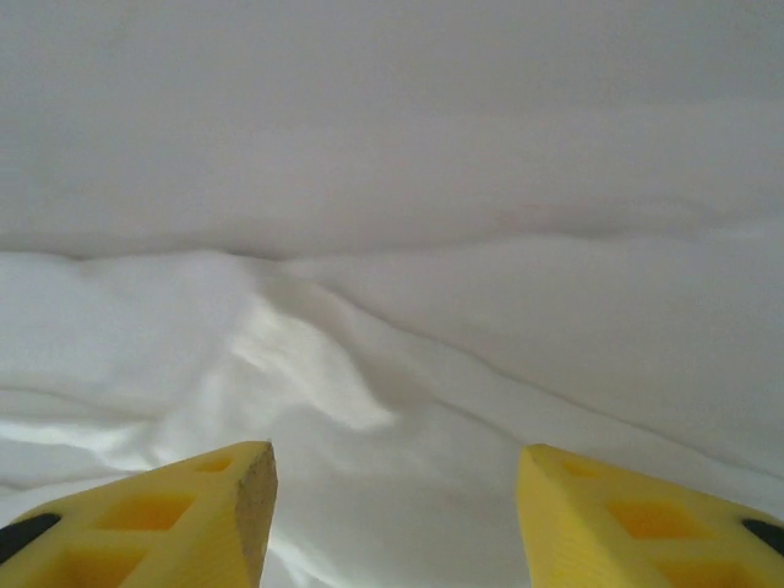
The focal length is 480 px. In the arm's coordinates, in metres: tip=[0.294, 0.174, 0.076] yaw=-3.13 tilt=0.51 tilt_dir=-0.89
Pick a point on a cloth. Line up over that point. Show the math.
Cloth: pixel (404, 368)
Going straight down, the gripper lands at: (460, 387)
Error right in the image ~ -0.019 m
Error up in the image ~ 0.004 m
Image right, in the arm's axes = (cos(yaw), sin(yaw)) = (cos(-3.13), sin(-3.13)) = (-1.000, -0.012)
Image up, in the arm's axes = (-sin(yaw), cos(yaw)) = (0.012, -1.000)
Move = error right * image right + error up * image up = -0.019 * (-1.000, -0.012) + 0.004 * (0.012, -1.000) = (0.019, -0.004) m
Goal = tip + move = (0.294, 0.174) + (0.019, -0.004) = (0.313, 0.170) m
Distance to move = sqrt(0.019**2 + (-0.004)**2) = 0.019 m
Lined up already (within 0.02 m)? 0.019 < 0.02, so yes
